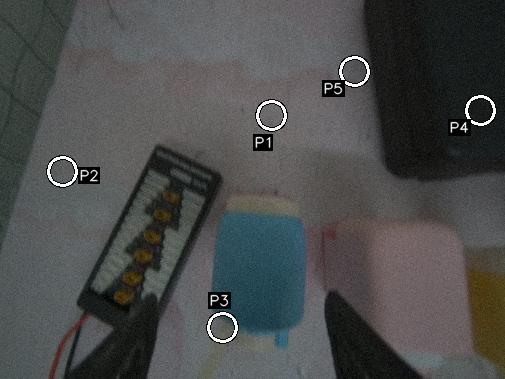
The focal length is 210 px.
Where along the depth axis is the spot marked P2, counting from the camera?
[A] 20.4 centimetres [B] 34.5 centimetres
A

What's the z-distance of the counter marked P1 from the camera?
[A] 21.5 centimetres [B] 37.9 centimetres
A

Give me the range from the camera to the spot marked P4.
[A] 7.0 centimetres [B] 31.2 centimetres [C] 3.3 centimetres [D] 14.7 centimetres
D

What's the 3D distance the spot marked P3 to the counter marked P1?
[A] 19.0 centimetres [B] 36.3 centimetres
A

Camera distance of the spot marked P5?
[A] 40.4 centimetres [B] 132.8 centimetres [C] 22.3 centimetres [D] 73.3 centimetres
C

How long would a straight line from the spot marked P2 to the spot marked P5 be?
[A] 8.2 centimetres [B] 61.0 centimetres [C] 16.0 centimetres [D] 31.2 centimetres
D

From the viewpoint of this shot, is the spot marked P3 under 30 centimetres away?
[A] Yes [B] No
A

